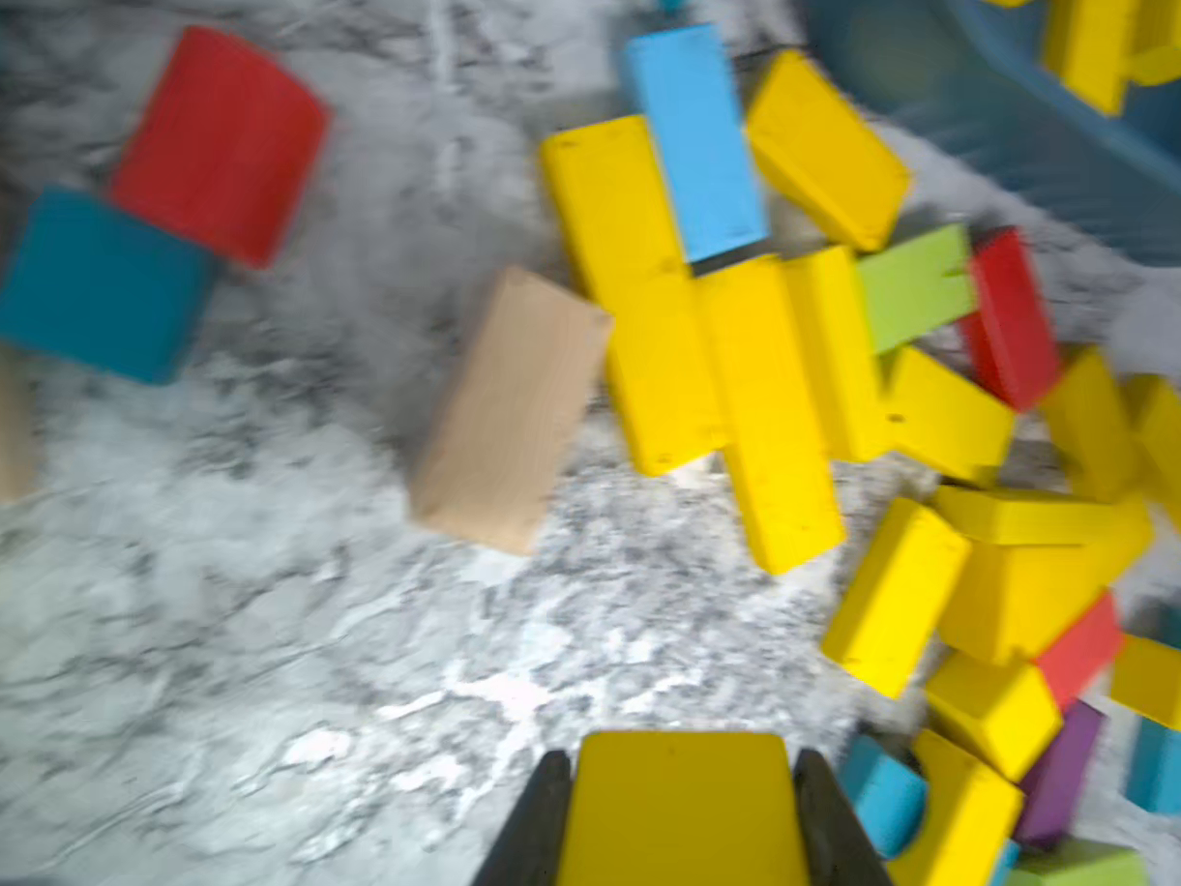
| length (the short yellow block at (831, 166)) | 5.9 cm |
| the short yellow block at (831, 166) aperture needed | 3.3 cm |
